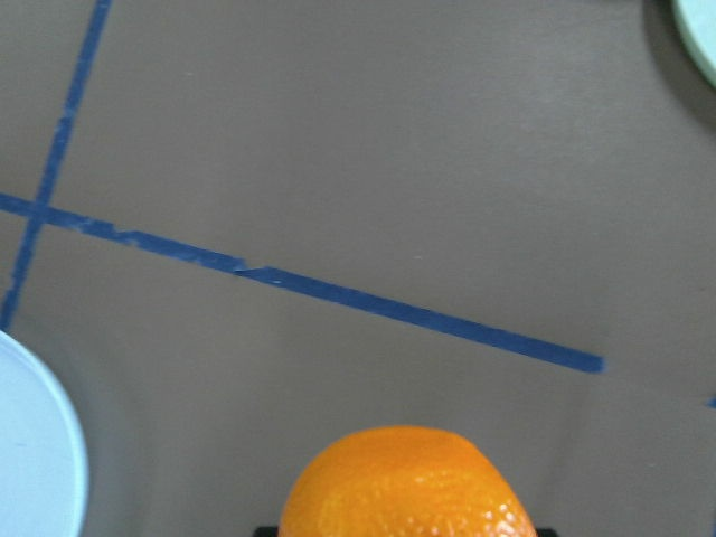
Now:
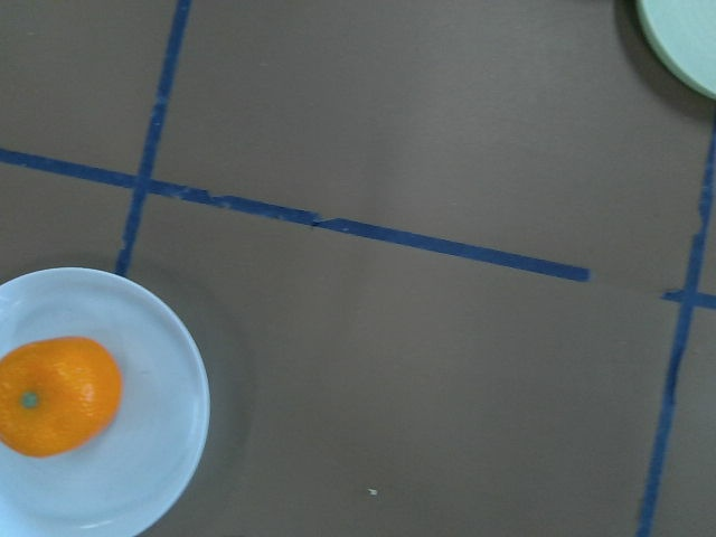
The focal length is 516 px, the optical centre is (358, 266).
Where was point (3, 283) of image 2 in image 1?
out of view
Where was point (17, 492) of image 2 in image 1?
out of view
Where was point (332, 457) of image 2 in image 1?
out of view
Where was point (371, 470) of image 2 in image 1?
out of view
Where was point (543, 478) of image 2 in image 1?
out of view
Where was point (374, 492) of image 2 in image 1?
out of view
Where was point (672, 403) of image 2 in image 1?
out of view
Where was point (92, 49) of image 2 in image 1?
out of view
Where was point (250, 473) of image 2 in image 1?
out of view
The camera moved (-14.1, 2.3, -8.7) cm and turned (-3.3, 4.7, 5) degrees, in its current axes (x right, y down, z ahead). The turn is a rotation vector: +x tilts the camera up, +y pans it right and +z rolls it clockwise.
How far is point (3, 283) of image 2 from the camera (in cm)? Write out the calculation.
In image 1: out of view, so can't triangulate
Depth ≈ 36.3 cm
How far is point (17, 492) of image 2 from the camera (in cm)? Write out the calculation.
In image 1: out of view, so can't triangulate
Depth ≈ 34.9 cm
